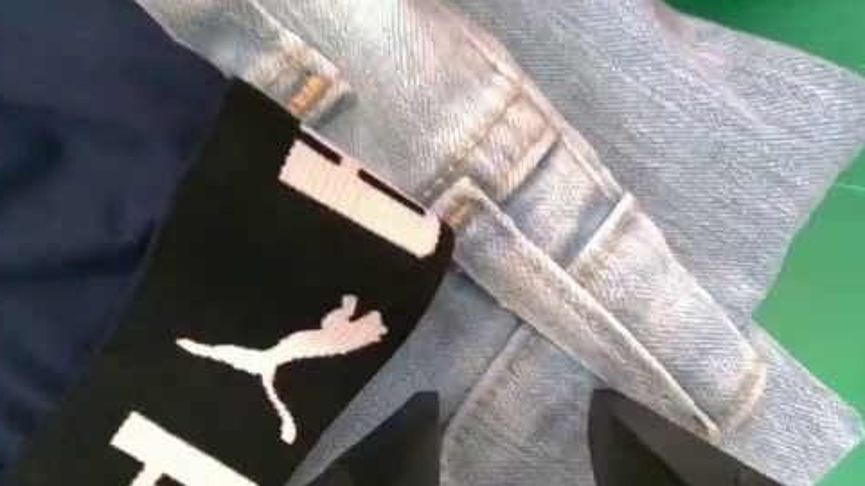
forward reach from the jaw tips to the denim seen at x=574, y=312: 8 mm.
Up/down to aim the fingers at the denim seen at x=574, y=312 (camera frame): Up.
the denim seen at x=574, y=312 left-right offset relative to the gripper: Right by 11 mm.
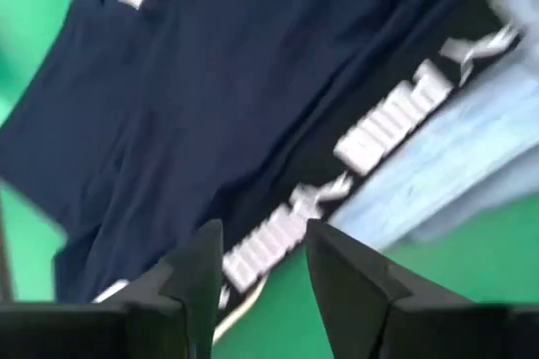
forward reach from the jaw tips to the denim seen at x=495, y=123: 103 mm.
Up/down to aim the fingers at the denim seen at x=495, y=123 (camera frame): Up.
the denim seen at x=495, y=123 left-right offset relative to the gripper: Right by 149 mm.
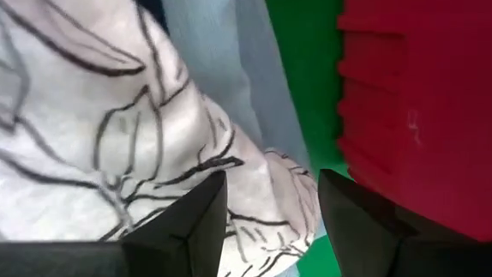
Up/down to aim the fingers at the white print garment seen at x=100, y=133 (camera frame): Up.
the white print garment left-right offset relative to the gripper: Left by 52 mm.
